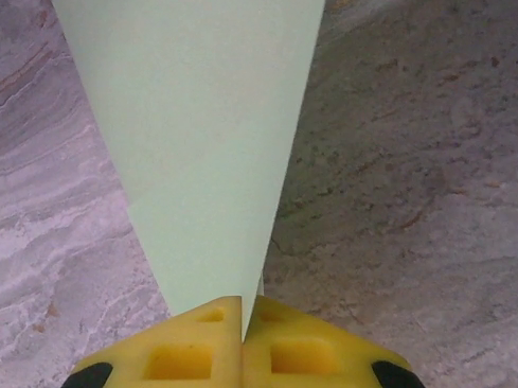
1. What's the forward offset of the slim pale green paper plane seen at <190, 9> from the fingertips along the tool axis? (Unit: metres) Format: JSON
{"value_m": 0.056}
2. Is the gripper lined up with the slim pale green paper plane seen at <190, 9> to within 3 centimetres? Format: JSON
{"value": false}
